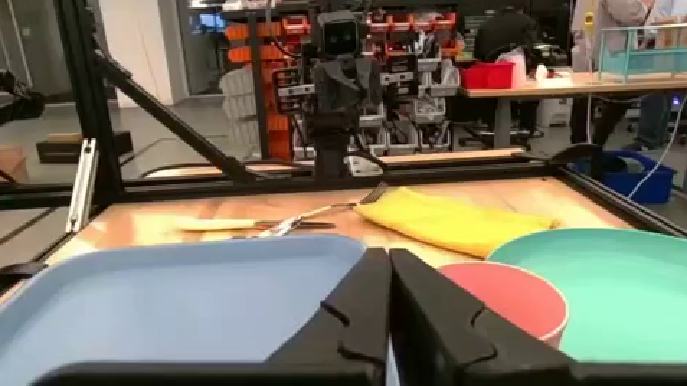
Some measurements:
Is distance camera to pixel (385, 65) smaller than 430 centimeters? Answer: Yes.
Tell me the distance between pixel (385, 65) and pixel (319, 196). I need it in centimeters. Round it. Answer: ~158 centimeters.
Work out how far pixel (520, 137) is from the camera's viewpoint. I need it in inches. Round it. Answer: ~106 inches.
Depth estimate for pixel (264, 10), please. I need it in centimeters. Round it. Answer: ~227 centimeters.
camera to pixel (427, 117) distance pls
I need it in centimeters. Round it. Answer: ~223 centimeters.
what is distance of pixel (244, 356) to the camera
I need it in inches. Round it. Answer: ~15 inches.
